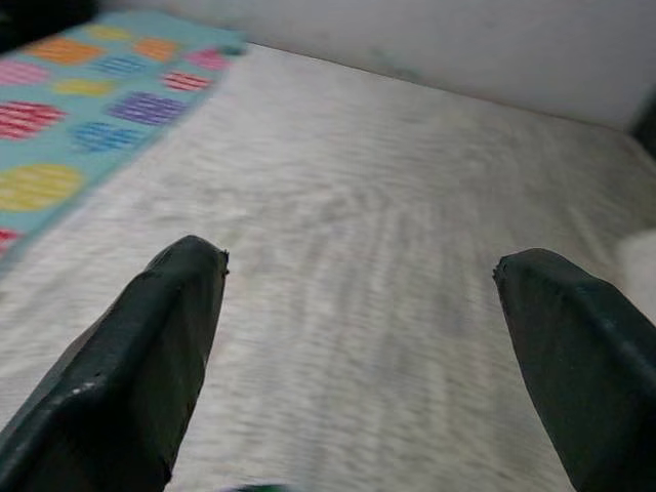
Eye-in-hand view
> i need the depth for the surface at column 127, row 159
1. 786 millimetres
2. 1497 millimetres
1
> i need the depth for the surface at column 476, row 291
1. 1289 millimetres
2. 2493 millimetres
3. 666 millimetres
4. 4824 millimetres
3
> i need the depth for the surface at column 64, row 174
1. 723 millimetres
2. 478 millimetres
1
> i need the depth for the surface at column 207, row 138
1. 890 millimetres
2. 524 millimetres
1
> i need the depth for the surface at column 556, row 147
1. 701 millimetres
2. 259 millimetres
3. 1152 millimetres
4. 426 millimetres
3
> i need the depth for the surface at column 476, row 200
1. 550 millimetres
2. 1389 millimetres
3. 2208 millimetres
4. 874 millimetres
4
